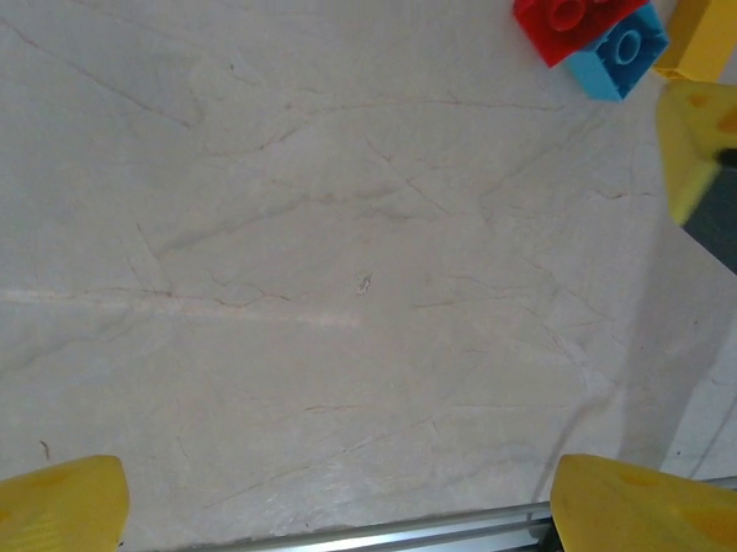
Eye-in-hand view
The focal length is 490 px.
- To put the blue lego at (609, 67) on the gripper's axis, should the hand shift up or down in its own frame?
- Up
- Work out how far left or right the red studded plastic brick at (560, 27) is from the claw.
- Right by 0.093m
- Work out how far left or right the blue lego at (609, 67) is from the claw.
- Right by 0.120m
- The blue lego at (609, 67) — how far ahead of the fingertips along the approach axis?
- 0.164m
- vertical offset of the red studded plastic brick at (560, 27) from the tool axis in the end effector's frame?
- Up by 0.086m
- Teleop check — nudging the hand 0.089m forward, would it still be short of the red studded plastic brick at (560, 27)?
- Yes
